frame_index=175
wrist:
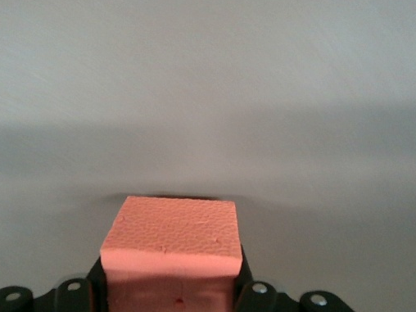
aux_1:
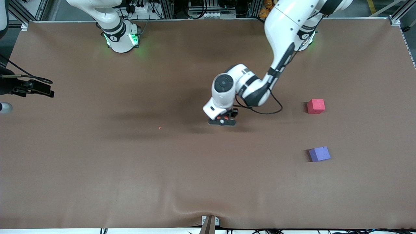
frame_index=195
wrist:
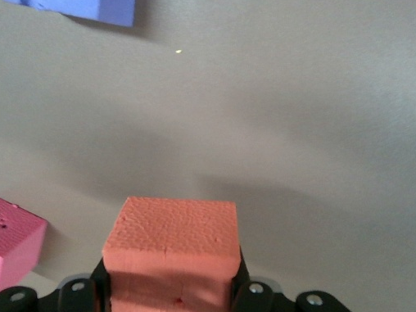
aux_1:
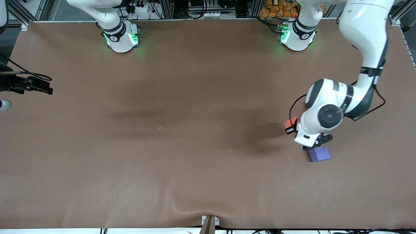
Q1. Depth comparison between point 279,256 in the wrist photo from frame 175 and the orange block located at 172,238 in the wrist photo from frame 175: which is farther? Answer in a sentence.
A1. It would be point 279,256 in the wrist photo from frame 175.

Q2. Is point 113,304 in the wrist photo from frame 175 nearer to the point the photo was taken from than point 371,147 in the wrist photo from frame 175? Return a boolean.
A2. True

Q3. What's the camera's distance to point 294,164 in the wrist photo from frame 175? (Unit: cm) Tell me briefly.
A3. About 18.8 centimeters from the camera.

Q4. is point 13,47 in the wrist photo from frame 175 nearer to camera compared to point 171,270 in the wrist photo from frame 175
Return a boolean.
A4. False

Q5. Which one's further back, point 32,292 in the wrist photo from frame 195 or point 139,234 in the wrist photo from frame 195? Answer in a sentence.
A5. My answer is point 139,234 in the wrist photo from frame 195.

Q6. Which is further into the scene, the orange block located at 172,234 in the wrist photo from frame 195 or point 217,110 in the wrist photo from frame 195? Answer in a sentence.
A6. Point 217,110 in the wrist photo from frame 195 sits farther back.

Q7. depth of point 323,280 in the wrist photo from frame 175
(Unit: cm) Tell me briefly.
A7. Depth: 20.1 centimeters.

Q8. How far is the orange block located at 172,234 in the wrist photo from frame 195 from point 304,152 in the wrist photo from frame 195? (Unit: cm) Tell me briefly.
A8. About 14.5 centimeters, straight-line.

